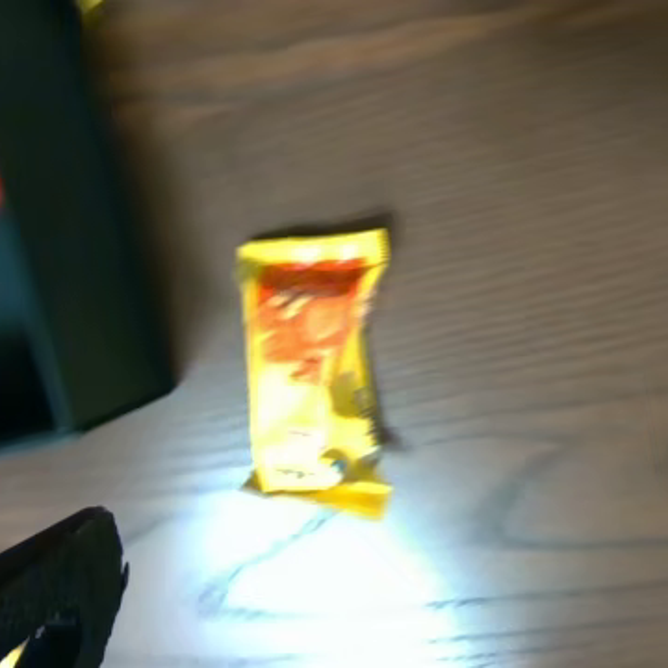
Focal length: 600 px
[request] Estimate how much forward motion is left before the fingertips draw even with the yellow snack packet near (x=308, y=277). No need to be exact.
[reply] Looks like 7 in.
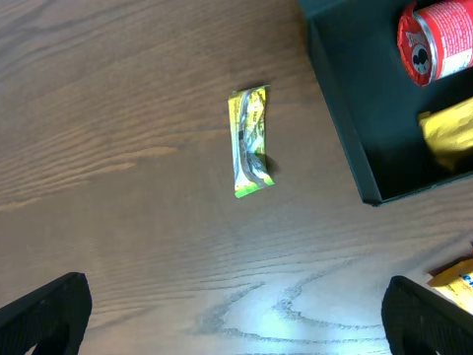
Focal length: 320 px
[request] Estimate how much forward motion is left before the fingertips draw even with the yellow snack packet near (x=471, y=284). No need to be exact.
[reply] Looks like 6 in.
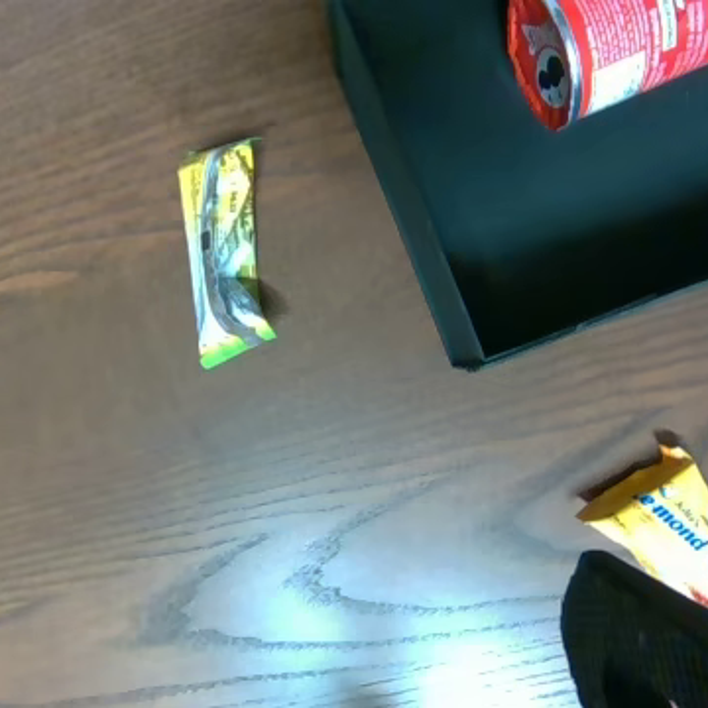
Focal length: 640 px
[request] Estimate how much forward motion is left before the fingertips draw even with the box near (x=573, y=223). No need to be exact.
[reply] Looks like 10 in.
